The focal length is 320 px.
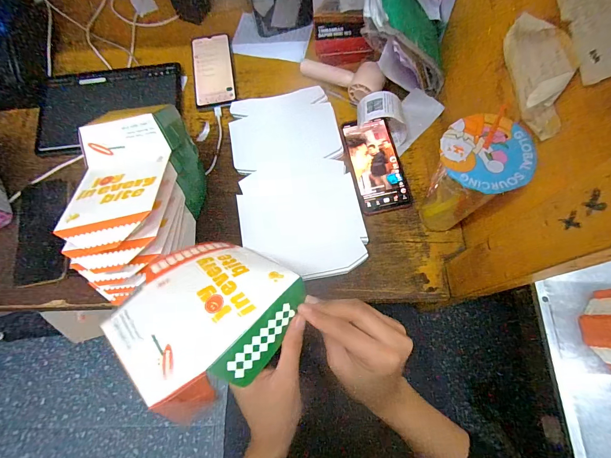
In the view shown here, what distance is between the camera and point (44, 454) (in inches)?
44.58

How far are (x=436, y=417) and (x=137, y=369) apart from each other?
28.4 cm

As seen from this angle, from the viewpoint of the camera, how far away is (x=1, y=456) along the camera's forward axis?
1.150 m

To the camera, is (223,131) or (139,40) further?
(139,40)

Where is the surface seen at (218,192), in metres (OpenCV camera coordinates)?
(-0.141, -0.059, 0.522)

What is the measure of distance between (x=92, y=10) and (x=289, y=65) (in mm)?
432

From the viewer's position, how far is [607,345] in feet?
1.334

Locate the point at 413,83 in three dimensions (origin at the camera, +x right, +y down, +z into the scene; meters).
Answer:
(0.176, -0.238, 0.527)

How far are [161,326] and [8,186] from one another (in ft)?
1.586

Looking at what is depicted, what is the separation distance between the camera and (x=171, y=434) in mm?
1134

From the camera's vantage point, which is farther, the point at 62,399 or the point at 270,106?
the point at 62,399

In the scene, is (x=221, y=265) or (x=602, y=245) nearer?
(x=602, y=245)

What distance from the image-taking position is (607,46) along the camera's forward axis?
9.42 inches

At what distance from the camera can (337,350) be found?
29.1 centimetres

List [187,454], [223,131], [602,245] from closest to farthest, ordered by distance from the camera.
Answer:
[602,245]
[223,131]
[187,454]

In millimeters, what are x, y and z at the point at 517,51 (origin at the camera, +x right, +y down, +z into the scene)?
(228, -191, 347)

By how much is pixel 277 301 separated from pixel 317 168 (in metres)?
0.294

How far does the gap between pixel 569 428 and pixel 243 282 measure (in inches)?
17.99

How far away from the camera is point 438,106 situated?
53.5 cm

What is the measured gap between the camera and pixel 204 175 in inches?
20.52

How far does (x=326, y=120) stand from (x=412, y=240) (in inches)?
9.65

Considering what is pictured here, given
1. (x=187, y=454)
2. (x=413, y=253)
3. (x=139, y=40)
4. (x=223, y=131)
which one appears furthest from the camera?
(x=187, y=454)

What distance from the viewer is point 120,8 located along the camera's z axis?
662 millimetres
